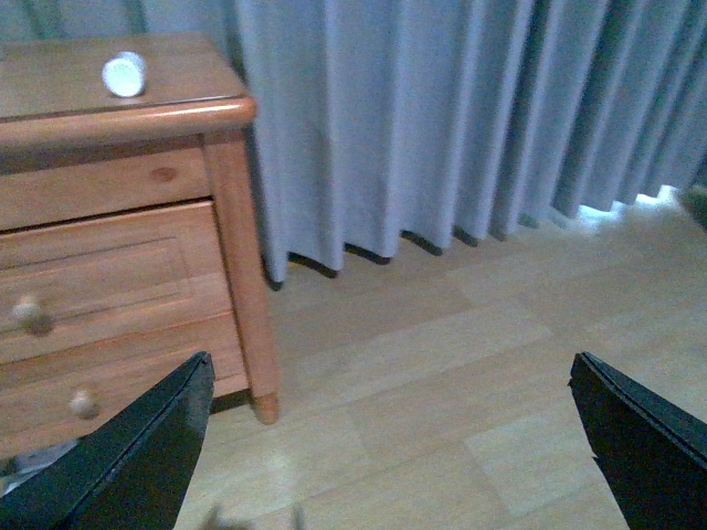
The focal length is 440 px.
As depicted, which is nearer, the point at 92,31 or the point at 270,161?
the point at 92,31

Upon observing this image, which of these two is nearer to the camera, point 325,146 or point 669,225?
point 325,146

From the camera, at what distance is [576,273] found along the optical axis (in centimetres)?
102.2

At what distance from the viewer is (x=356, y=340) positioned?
85.1 cm

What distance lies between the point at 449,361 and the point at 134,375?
52.6 cm

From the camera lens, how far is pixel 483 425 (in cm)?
70.6

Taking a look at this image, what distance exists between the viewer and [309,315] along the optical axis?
2.970ft

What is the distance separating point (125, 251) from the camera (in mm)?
433

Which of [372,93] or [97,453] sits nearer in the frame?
[97,453]

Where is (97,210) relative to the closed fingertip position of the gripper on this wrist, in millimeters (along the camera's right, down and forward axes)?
(-243, -78, 301)

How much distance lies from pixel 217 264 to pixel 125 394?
21.8cm

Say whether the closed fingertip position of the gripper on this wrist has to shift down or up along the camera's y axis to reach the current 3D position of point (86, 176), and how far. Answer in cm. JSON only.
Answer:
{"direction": "up", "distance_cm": 10.5}

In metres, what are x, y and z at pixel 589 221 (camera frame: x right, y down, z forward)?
(0.649, -0.135, 1.205)

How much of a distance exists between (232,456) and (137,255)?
1.211 ft

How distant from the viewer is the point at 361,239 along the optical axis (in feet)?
3.318

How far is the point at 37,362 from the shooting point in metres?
0.469

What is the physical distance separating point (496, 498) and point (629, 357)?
1.352 ft

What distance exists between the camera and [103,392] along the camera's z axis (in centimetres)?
52.6

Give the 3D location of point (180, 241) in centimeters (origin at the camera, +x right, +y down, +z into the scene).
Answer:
(-17.8, -3.0, 45.1)

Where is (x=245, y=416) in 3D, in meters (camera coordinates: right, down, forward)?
(-0.176, 0.239, 0.715)

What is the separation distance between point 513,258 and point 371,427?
22.79 inches

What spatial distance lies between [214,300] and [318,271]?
518 mm

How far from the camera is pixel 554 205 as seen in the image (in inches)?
45.71

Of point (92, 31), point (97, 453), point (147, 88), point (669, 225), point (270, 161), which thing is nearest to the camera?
point (97, 453)

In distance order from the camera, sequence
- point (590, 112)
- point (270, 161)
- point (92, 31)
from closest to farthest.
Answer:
point (92, 31) < point (270, 161) < point (590, 112)

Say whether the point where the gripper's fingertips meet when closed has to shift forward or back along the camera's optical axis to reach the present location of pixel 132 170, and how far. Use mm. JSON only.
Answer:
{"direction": "forward", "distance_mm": 291}

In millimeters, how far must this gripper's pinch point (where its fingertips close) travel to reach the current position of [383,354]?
737
